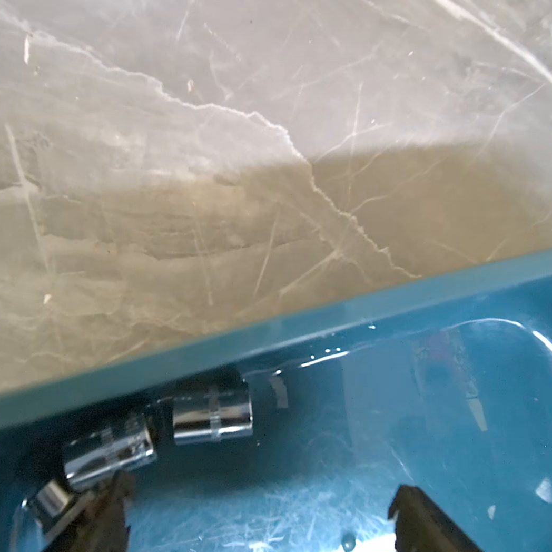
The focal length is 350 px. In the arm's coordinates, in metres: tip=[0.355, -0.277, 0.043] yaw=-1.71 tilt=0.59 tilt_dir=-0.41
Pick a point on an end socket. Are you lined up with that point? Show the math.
End socket: at (212, 419)
Spot straight below the gripper: (241, 467)
Gap right in the image ~ -0.012 m
Gap up in the image ~ 0.018 m
Image right, in the arm's axes = (cos(yaw), sin(yaw)) = (cos(-1.71), sin(-1.71)) = (-0.139, -0.990)
Image up, in the arm's axes = (-sin(yaw), cos(yaw)) = (0.990, -0.139)
Move = gap right * image right + gap up * image up = -0.012 * (-0.139, -0.990) + 0.018 * (0.990, -0.139) = (0.019, 0.009) m
Goal = tip + move = (0.355, -0.277) + (0.019, 0.009) = (0.374, -0.268) m
Distance to move = sqrt(0.019**2 + 0.009**2) = 0.021 m
Lined up (within 0.02 m)? 0.021 >= 0.02, so no
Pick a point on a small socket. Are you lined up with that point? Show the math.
Small socket: at (53, 501)
Spot straight below the gripper: (241, 467)
Gap right in the image ~ -0.057 m
Gap up in the image ~ -0.002 m
Image right, in the arm's axes = (cos(yaw), sin(yaw)) = (cos(-1.71), sin(-1.71)) = (-0.139, -0.990)
Image up, in the arm's axes = (-sin(yaw), cos(yaw)) = (0.990, -0.139)
Move = gap right * image right + gap up * image up = -0.057 * (-0.139, -0.990) + (-0.002) * (0.990, -0.139) = (0.006, 0.057) m
Goal = tip + move = (0.355, -0.277) + (0.006, 0.057) = (0.361, -0.220) m
Distance to move = sqrt(0.006**2 + 0.057**2) = 0.057 m
Lined up (within 0.02 m)? 0.057 >= 0.02, so no
